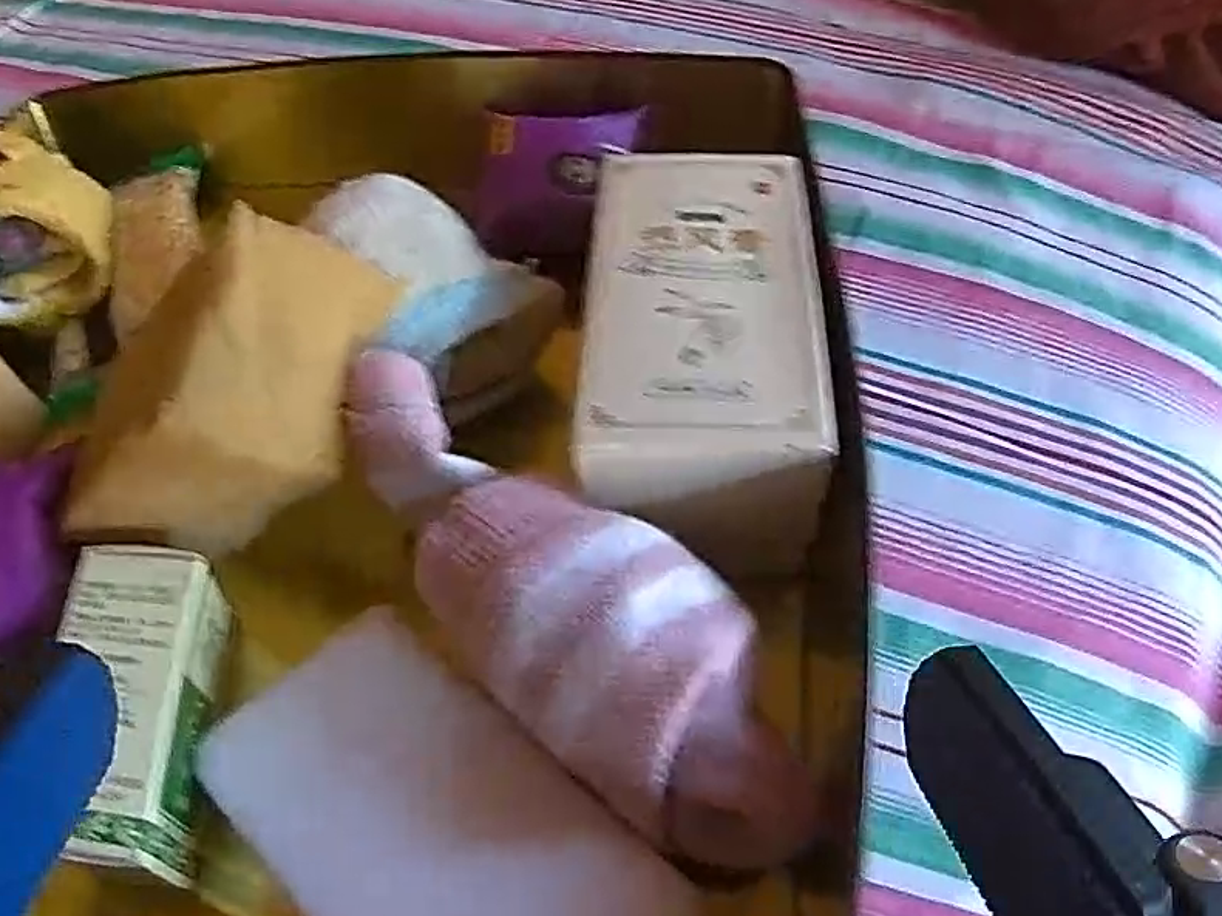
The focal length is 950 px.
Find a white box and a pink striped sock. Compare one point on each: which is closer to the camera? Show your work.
White box: at (708, 326), depth ≈ 20.1 cm
Pink striped sock: at (590, 601), depth ≈ 15.8 cm
Compare the depths: 15.8 < 20.1
Answer: pink striped sock
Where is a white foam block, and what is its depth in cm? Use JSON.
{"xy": [451, 834], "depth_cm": 16.5}
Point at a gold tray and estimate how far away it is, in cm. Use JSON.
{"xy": [841, 373], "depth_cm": 19.0}
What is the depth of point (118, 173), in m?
0.34
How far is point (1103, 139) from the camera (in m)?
0.31
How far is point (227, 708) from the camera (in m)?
0.20
